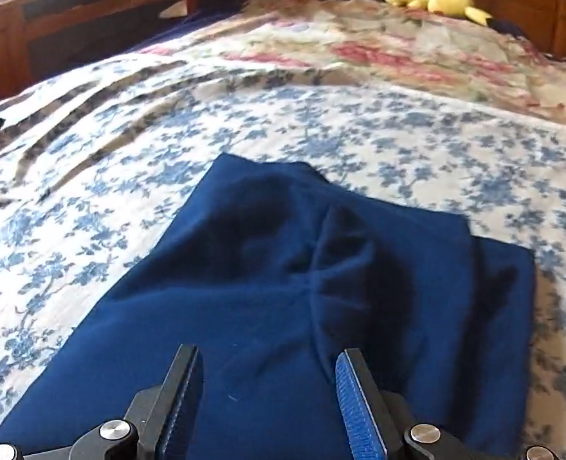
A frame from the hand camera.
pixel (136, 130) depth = 0.53 m
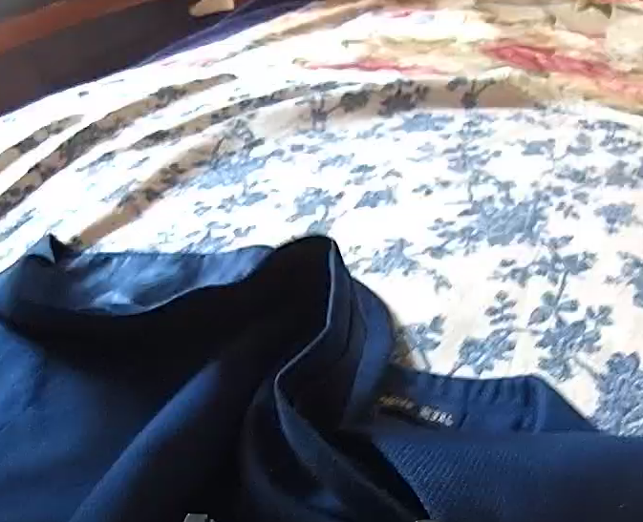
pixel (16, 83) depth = 1.23 m
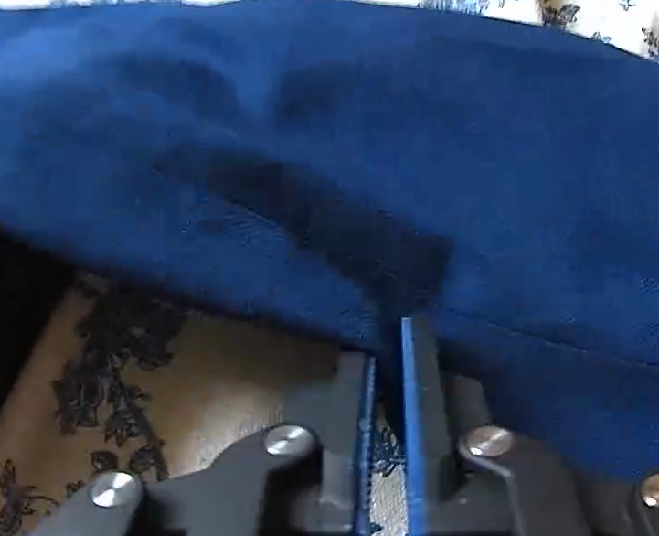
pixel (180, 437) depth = 0.12 m
